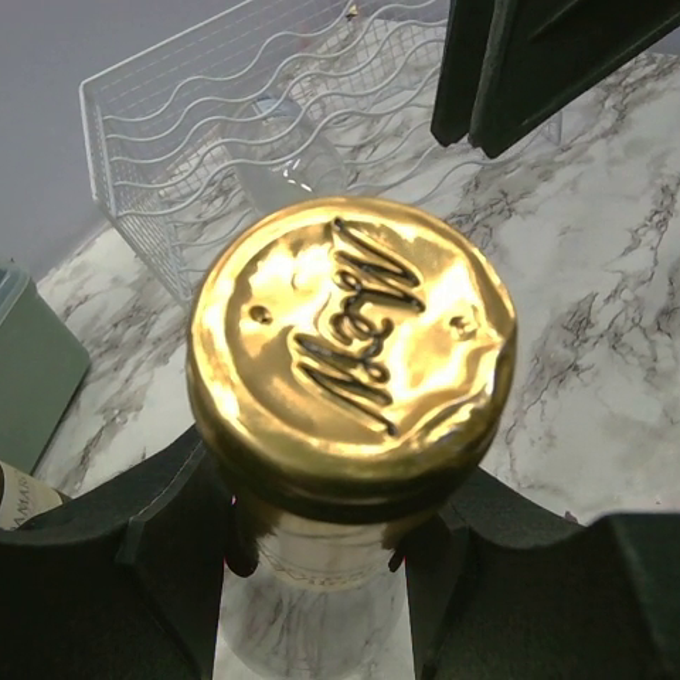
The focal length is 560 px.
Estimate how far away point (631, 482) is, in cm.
32.5
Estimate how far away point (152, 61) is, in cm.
51.5
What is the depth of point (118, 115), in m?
0.53
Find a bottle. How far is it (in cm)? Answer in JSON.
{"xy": [353, 353], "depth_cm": 7.7}
